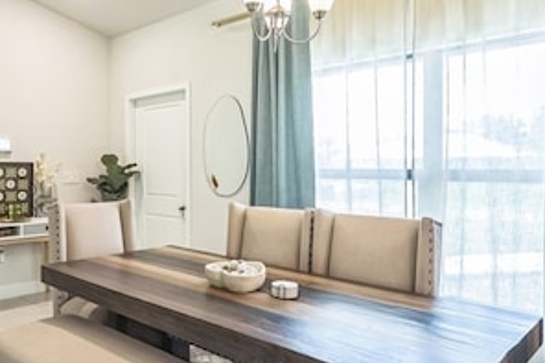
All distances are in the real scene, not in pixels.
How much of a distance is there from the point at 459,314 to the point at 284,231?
980 mm

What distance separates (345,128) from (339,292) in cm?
150

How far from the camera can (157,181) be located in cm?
452

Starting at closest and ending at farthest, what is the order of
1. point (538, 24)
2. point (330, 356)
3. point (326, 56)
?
point (330, 356)
point (538, 24)
point (326, 56)

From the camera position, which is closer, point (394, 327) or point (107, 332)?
point (394, 327)

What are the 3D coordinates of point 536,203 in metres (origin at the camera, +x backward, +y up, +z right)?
(-2.68, -0.10, 1.28)

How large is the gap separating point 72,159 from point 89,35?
54.0 inches

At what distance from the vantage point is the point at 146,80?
4471 millimetres

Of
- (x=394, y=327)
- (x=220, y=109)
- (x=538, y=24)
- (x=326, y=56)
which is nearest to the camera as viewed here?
(x=394, y=327)

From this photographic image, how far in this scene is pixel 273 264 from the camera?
2.51 meters

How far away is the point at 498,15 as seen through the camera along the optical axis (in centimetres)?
273

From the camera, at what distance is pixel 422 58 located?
9.65 ft

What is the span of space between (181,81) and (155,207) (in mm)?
1299

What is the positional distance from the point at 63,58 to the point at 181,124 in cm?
151

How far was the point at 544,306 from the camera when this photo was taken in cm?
261

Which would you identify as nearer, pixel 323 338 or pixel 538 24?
pixel 323 338

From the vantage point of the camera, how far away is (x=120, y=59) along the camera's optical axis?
4750 mm

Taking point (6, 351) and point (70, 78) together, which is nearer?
point (6, 351)

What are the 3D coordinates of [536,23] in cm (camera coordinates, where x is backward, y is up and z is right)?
(-265, 81, 128)

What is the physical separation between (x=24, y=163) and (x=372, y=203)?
10.4 feet

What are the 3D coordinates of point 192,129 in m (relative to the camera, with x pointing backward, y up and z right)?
(-4.11, 0.47, -0.77)

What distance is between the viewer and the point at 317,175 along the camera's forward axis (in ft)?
11.0

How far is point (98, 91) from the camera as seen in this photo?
4.78 metres
